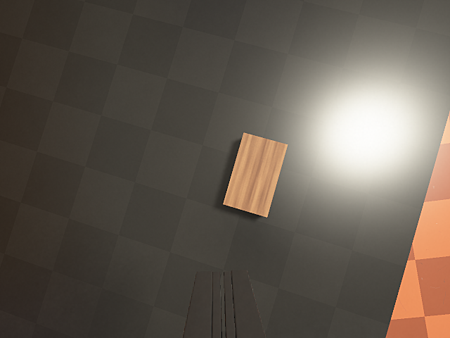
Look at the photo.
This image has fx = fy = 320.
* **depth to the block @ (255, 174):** 24 centimetres
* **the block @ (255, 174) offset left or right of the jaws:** 3 centimetres to the right
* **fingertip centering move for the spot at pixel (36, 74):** 16 centimetres to the left / 5 centimetres up
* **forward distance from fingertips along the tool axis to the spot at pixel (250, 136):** 17 centimetres
